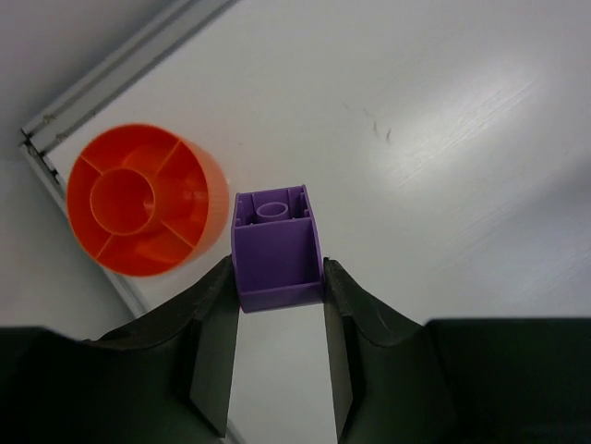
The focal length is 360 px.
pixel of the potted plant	not found
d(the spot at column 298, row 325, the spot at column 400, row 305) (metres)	0.123
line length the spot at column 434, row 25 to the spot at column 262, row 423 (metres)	0.514
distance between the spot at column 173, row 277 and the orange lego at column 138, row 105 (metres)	not in the image
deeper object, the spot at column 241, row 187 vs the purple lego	spot at column 241, row 187
